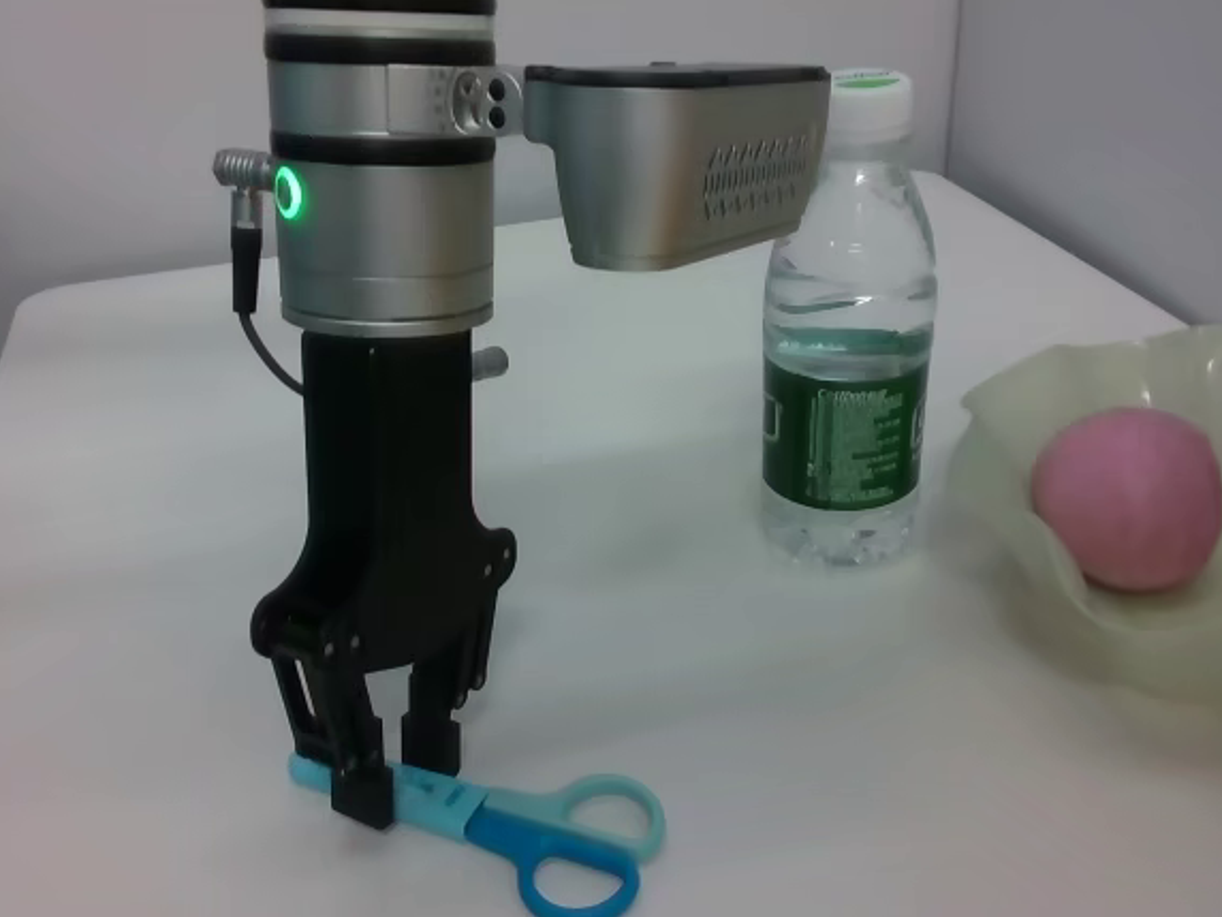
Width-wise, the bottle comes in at 2.3 in.
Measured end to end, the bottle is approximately 7.1 in.
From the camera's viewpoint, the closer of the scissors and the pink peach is the scissors.
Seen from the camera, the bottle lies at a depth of 17.9 in.
